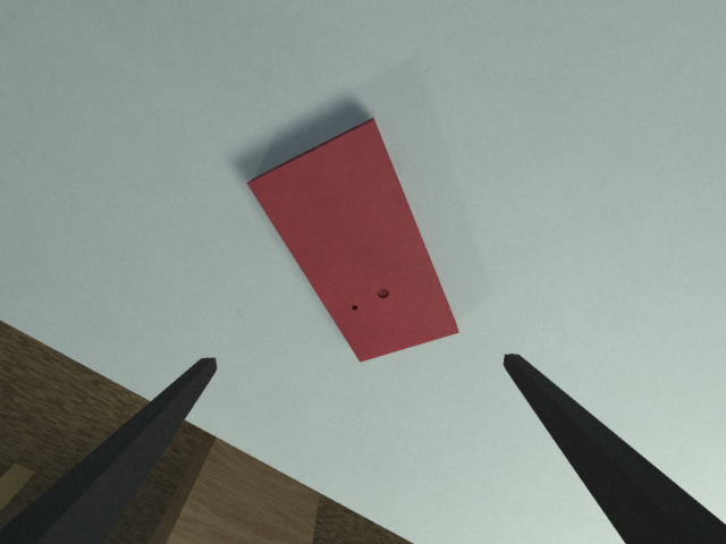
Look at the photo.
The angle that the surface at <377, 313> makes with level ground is 0°.
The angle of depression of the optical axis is 60°.
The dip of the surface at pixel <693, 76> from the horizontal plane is 0°.
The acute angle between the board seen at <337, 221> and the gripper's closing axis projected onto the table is 65°.
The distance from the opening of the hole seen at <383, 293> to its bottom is 0.4 centimeters.
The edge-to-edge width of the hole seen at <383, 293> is 0.9 centimeters.
